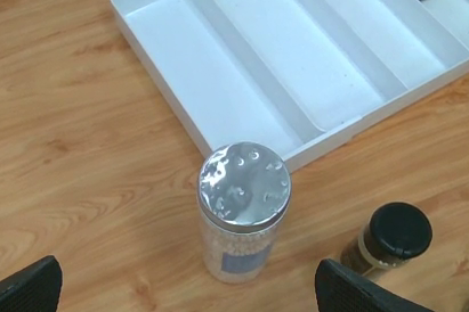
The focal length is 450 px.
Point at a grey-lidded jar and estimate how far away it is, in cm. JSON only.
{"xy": [244, 181], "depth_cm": 27.0}
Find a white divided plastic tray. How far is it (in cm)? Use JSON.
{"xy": [280, 41], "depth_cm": 48.7}
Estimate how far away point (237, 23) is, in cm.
50.0
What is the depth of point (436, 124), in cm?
44.6
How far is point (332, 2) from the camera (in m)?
0.504
